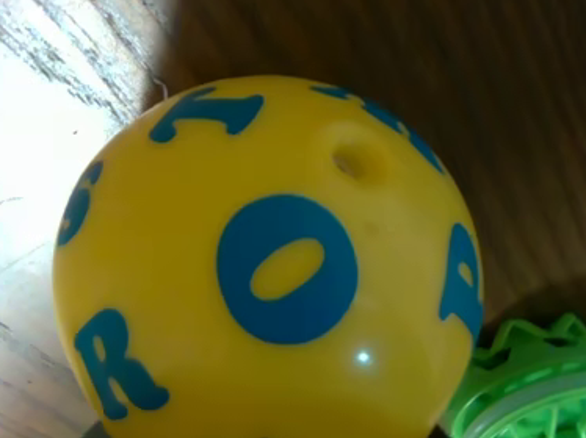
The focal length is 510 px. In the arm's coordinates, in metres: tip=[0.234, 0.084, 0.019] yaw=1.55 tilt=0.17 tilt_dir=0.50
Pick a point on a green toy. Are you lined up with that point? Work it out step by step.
Green toy: at (552, 413)
Spot straight below the gripper: (242, 275)
Gap right in the picture ≈ 0.074 m
Gap up in the picture ≈ -0.026 m
Picture right, in the arm's axes = (cos(yaw), sin(yaw)) = (cos(1.55), sin(1.55)) = (0.021, 1.000)
Picture up, in the arm's axes = (-sin(yaw), cos(yaw)) = (-1.000, 0.021)
Move = gap right * picture right + gap up * picture up = 0.074 * (0.021, 1.000) + (-0.026) * (-1.000, 0.021) = (0.028, 0.073) m
New position = tip + move = (0.234, 0.084) + (0.028, 0.073) = (0.262, 0.157) m
Length of the move = sqrt(0.028^2 + 0.073^2) = 0.078 m
Lined up (within 0.02 m)? 0.078 >= 0.02, so no
